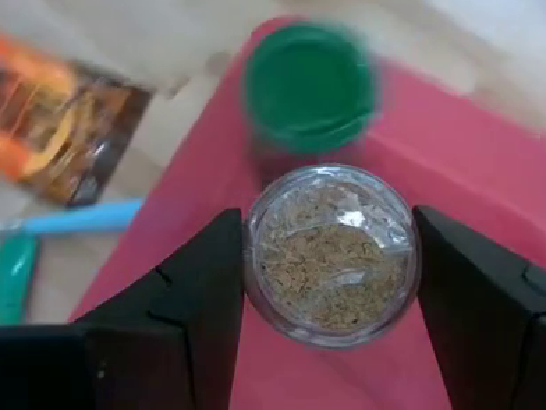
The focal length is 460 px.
Prompt: Were both items moved onto the same ray from the camera without changing their distances, which would be the occluder, the green-lidded jar or the orange snack packet near (14, 110)?
Response: the green-lidded jar

Prompt: When painting this scene from back to front, would the green-lidded jar be painted before the orange snack packet near (14, 110)?
Response: no

Prompt: Suppose the orange snack packet near (14, 110) stays put and the green-lidded jar is blown away from it. Would the green-lidded jar drift to the right in the photo?
Response: yes

Prompt: Would taping a card over the left half of the image leave the pink tray near (518, 229) mostly uncovered?
Response: yes

Prompt: Would the orange snack packet near (14, 110) get closer to the centre if the camera's view shifted left?
Response: yes

